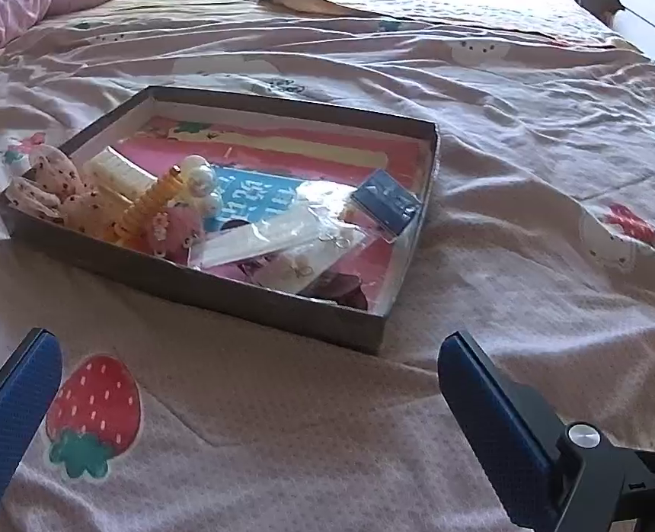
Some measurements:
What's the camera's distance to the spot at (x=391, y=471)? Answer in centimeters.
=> It's about 20.5 cm away.
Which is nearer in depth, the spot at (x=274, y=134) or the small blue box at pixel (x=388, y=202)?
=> Should be the small blue box at pixel (x=388, y=202).
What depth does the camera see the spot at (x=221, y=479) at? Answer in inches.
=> Depth: 7.8 in.
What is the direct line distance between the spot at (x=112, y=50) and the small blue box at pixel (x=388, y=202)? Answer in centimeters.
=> The distance is about 57.0 cm.
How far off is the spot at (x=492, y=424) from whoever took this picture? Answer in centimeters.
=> 9.1 cm from the camera.
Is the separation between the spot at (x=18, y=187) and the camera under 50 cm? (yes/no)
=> yes
